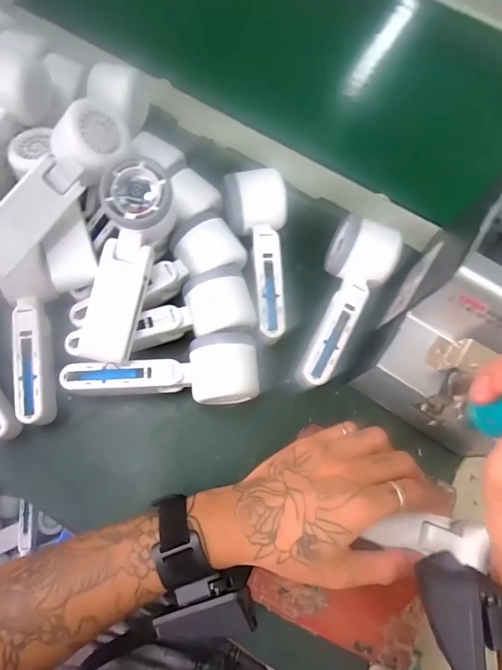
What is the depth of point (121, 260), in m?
0.34
